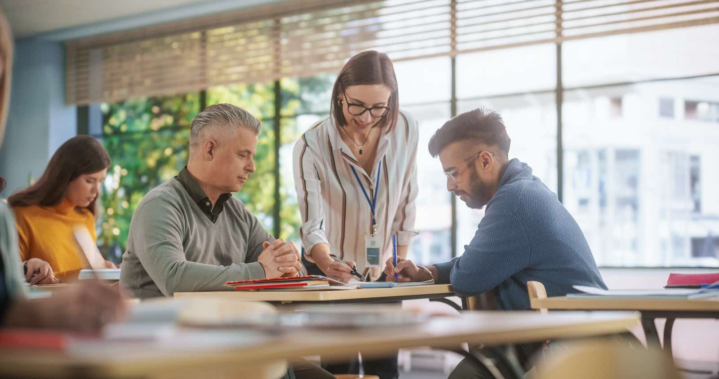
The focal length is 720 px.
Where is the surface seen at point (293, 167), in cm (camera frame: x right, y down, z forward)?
(-27, -9, 295)

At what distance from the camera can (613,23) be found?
511 cm

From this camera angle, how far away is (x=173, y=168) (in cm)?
705

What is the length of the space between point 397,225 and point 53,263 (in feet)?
5.70

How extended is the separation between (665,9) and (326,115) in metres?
2.77

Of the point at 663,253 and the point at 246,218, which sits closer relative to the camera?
the point at 246,218

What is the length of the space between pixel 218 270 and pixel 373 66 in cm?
104

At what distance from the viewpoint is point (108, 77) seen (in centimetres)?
741

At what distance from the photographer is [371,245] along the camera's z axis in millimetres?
2717

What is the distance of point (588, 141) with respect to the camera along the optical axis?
17.7 ft

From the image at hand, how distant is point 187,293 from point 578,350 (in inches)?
52.0

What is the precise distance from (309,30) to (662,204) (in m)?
3.23

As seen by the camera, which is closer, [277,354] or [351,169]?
[277,354]

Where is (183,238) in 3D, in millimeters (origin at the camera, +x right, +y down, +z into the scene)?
(-581, 161, 2383)

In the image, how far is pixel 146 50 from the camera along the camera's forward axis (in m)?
7.22

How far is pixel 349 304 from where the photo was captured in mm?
2135

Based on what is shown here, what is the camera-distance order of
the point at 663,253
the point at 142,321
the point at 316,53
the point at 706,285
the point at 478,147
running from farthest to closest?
the point at 316,53, the point at 663,253, the point at 478,147, the point at 706,285, the point at 142,321

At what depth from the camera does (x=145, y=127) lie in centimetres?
723

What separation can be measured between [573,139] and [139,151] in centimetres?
419

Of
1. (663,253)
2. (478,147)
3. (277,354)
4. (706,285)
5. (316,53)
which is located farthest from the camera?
(316,53)

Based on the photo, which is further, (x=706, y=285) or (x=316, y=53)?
(x=316, y=53)

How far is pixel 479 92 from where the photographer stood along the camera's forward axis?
5750 mm

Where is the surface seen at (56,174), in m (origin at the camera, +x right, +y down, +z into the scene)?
(-1.48, -0.07, 3.54)
